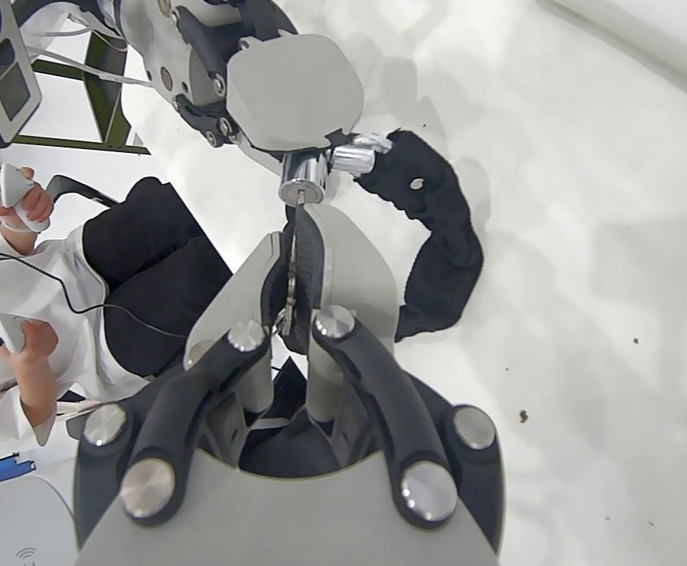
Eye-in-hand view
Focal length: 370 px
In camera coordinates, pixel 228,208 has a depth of 36 cm.
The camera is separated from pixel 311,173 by 14 cm.
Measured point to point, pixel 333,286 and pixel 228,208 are 30 cm apart.
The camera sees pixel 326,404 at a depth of 9 cm.
